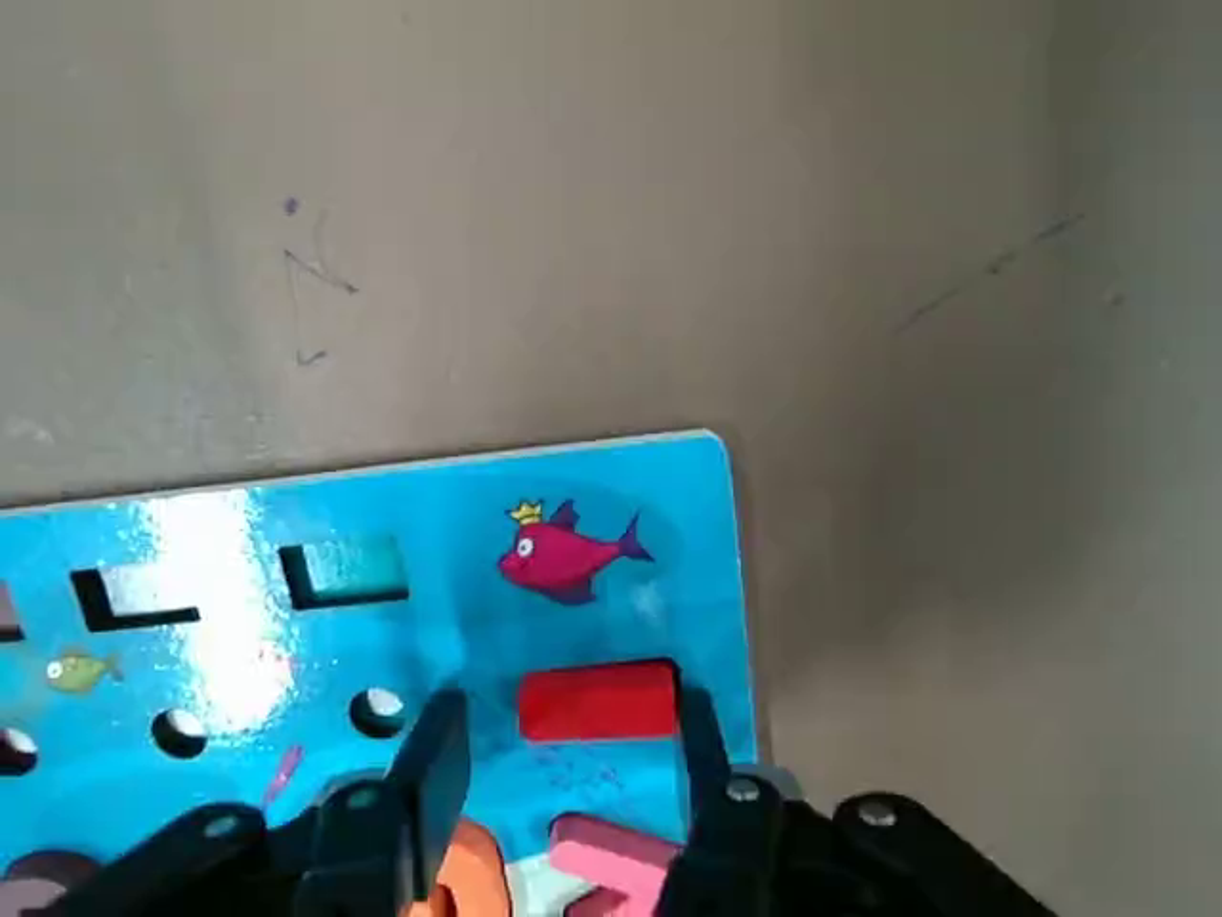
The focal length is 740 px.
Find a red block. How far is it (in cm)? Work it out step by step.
Position in the image: (621, 698)
Endpoints: (596, 665), (599, 738)
Size in the image = √((599 − 596)² + (738 − 665)²) = 73 px
Real size ≈ 1.5 cm
Depth = focal length × real size ÷ size in the image = 740 × 1.5 ÷ 73 = 15.2 cm
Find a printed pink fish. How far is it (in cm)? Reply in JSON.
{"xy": [554, 562], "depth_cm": 15.1}
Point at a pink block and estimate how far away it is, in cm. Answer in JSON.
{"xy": [617, 858], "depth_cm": 16.0}
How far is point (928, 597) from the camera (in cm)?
15.6
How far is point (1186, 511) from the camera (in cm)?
15.0
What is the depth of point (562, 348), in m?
0.144
